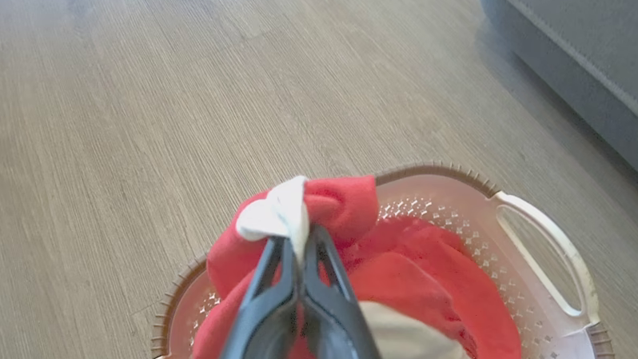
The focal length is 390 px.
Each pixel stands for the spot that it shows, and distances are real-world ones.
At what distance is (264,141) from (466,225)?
0.927 feet

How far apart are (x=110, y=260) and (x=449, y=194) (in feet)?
1.259

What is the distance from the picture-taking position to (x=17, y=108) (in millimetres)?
550

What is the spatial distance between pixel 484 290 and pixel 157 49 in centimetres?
55.8

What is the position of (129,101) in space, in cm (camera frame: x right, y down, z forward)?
(-27.1, -11.2, 55.4)

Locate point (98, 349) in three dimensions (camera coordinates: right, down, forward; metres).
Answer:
(-0.236, 0.182, 0.406)

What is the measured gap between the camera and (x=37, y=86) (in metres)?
0.567

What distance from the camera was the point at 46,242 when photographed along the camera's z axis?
461 mm

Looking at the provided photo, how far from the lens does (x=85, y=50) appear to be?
1.963ft

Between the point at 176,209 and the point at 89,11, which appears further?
the point at 89,11

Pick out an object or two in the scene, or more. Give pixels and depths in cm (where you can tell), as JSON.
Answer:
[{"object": "white handle", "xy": [548, 256]}, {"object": "red clothing", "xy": [445, 294]}, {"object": "wooden floor", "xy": [5, 112], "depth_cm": 54.8}]

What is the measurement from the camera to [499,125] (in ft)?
1.749

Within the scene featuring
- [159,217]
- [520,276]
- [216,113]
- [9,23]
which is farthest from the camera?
[9,23]

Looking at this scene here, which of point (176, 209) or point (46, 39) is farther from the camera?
point (46, 39)

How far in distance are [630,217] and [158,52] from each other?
68.4 cm

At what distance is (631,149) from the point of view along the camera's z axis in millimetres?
441

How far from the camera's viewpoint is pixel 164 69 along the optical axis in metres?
0.580

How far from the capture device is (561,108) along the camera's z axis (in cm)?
54.5
